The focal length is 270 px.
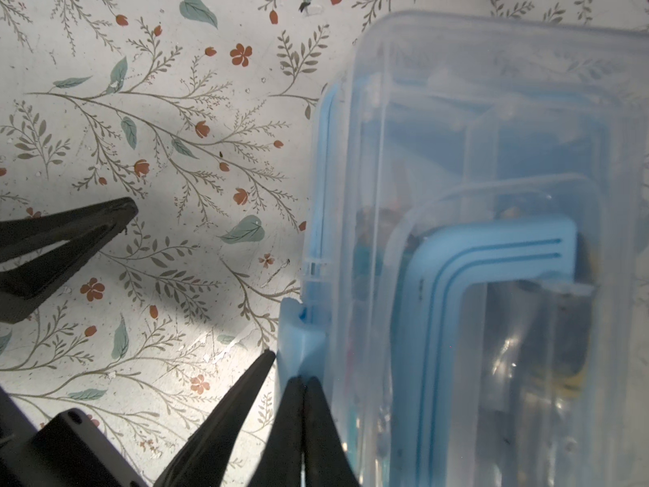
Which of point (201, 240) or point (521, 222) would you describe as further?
point (201, 240)

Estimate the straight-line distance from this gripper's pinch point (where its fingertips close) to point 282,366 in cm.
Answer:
1.7

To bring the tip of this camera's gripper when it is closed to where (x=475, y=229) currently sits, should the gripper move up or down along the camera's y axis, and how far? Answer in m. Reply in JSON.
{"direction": "up", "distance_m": 0.053}

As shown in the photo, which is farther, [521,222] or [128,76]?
[128,76]

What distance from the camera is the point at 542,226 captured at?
91 mm

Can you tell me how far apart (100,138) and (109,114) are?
0.060 feet

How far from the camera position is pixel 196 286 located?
7.92 inches

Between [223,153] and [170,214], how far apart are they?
5.9cm

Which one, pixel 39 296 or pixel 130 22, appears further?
pixel 130 22

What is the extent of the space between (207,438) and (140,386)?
145 millimetres

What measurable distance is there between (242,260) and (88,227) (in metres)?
0.102

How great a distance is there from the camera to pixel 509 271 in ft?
0.301

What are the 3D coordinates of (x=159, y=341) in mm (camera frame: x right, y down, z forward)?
(-126, 70, 199)

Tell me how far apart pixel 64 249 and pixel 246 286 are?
0.108 m

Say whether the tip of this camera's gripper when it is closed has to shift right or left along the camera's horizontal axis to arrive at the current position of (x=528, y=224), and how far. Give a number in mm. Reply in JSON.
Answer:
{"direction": "right", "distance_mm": 73}

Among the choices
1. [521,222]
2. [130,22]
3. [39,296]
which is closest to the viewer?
[521,222]

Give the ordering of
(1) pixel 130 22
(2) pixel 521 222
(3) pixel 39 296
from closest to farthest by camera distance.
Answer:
(2) pixel 521 222 → (3) pixel 39 296 → (1) pixel 130 22

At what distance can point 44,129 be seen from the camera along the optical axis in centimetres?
18.8

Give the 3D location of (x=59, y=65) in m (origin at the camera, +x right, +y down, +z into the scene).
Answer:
(-0.200, -0.125, 0.188)

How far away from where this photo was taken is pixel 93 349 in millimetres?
195

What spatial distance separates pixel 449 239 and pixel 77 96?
10.51 inches

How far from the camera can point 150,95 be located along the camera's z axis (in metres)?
0.195

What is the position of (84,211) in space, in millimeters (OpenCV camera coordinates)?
(-105, -13, 111)

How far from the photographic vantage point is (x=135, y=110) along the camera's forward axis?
19.4cm

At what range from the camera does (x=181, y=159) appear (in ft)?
0.650

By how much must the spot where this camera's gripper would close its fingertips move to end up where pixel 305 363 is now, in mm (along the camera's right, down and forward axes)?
(1, -8, 4)

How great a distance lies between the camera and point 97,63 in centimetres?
19.0
